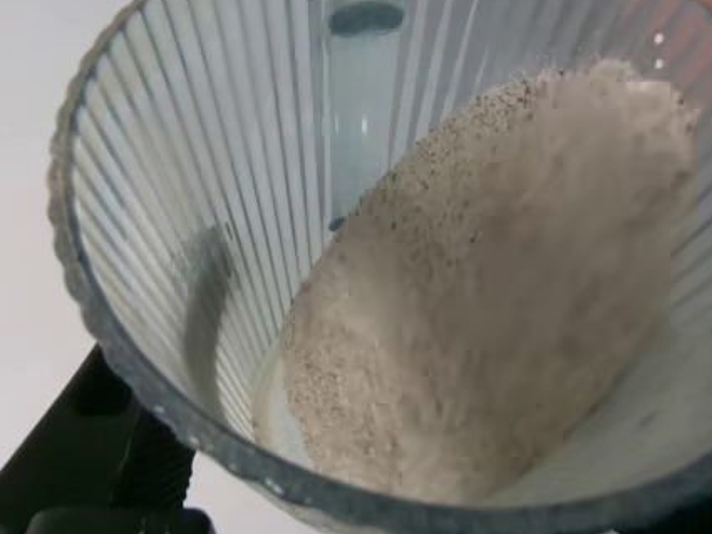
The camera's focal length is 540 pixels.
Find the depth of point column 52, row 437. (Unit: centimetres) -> It's about 7.2 cm away.
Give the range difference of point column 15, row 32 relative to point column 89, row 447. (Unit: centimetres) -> It's 25.3 cm deeper.
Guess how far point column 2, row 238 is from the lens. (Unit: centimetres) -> Roughly 34.0 cm.
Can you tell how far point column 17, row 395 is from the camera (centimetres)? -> It's about 35.0 cm away.
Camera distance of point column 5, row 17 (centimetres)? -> Roughly 32.3 cm.
